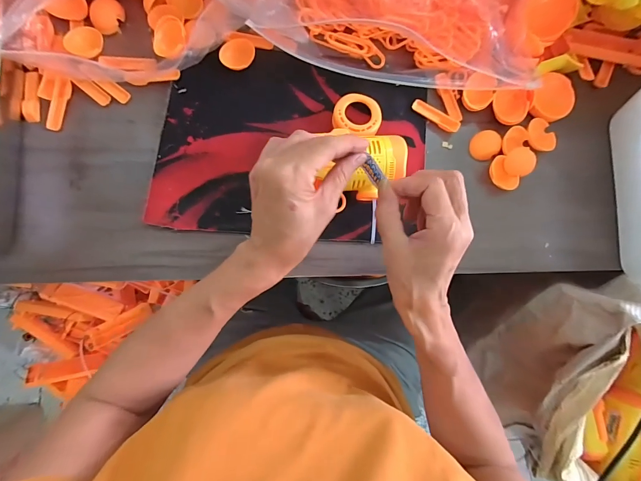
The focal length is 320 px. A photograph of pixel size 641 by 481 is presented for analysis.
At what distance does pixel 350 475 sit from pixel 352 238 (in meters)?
0.23

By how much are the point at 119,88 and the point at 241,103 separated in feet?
0.47

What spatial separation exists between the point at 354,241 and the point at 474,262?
0.15 metres

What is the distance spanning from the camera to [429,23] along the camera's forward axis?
36.4 cm

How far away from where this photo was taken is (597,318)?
32.4cm

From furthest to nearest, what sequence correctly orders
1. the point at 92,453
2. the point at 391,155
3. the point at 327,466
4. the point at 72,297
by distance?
the point at 72,297 → the point at 391,155 → the point at 92,453 → the point at 327,466

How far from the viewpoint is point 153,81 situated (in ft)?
1.23

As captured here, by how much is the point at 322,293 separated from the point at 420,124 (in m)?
0.80

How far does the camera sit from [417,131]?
1.279 feet

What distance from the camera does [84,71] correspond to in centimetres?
36.7

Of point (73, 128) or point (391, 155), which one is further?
point (73, 128)

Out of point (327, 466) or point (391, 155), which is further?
point (391, 155)

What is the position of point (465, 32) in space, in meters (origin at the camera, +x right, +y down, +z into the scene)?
(0.174, -0.250, 0.379)

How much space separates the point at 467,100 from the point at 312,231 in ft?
0.93

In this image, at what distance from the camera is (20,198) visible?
351 mm

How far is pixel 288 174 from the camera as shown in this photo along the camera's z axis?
220mm

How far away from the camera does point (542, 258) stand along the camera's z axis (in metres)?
0.38

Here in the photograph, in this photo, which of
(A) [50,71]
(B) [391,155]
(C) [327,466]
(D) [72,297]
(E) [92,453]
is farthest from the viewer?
(D) [72,297]

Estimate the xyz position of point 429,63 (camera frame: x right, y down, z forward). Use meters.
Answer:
(0.133, -0.217, 0.386)

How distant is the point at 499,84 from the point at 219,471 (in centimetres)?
46.6

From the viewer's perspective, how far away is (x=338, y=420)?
239mm

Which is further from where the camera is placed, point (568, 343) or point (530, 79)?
point (530, 79)

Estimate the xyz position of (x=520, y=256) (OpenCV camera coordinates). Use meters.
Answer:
(0.240, 0.019, 0.378)
